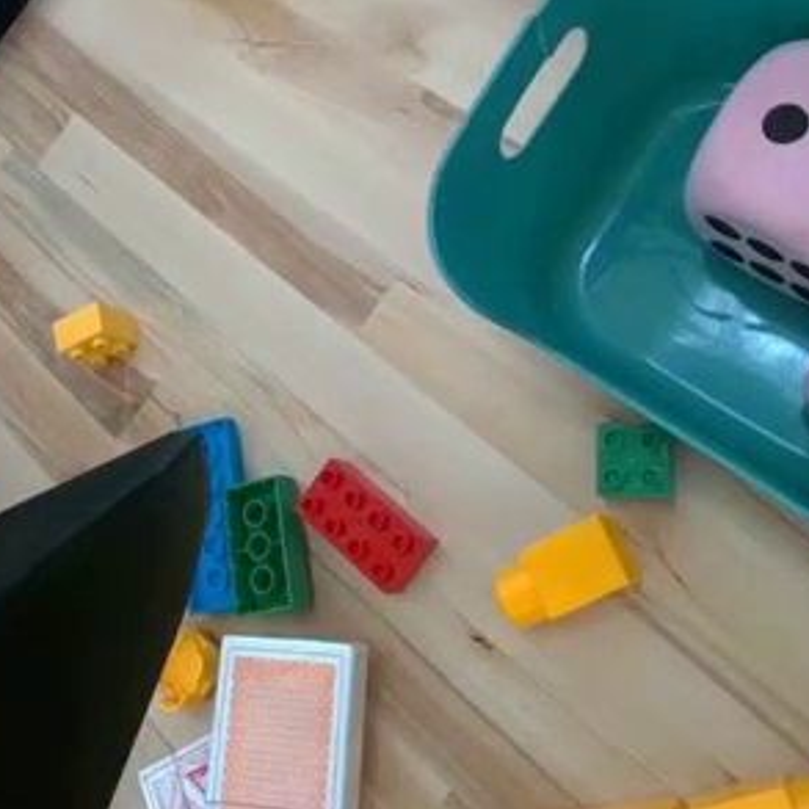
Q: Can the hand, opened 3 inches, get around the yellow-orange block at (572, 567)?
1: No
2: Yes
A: 2
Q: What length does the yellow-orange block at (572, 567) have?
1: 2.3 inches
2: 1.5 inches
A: 1
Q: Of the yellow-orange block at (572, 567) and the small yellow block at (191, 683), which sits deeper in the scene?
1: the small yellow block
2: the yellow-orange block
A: 1
